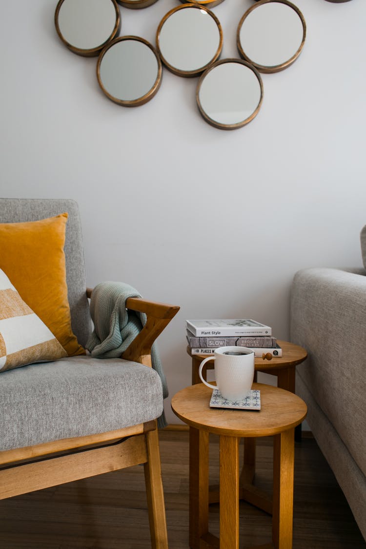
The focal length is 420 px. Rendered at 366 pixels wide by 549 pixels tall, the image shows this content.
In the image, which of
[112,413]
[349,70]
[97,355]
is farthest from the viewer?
[349,70]

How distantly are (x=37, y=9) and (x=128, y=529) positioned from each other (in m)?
1.72

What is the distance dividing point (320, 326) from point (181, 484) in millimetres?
596

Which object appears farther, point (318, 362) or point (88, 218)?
point (88, 218)

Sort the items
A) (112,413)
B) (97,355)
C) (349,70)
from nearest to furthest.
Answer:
(112,413), (97,355), (349,70)

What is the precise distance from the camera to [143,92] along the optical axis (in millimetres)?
1507

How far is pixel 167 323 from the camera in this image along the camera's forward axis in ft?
2.93

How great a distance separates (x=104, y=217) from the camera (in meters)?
1.59

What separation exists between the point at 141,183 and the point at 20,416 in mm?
1020

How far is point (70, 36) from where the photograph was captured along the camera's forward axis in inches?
59.7

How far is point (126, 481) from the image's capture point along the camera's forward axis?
123cm

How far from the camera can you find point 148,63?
150cm

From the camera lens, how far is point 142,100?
4.95 feet

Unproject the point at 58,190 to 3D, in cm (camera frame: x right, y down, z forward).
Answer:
(-47, -32, 160)

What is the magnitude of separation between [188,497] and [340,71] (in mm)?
1460

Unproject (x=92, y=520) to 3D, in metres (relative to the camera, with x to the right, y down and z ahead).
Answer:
(-0.22, 0.61, 1.05)

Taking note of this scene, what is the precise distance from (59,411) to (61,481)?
0.53 feet

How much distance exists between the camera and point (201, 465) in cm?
92

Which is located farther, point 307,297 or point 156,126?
point 156,126

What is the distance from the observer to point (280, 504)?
788 millimetres

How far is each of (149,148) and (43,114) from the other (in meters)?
0.42

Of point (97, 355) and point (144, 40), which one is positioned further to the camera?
point (144, 40)

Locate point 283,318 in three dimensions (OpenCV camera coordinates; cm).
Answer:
(37, 16, 157)
